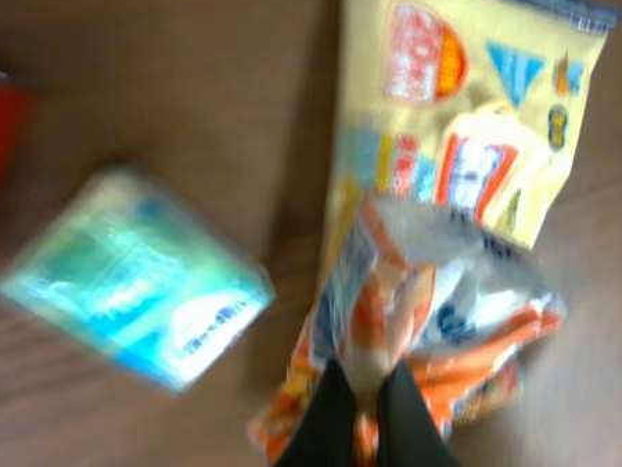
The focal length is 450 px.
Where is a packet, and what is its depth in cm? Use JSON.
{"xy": [128, 277], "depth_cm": 15.8}
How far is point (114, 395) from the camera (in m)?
0.195
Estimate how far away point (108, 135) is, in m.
0.171
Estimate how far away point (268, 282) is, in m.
0.211
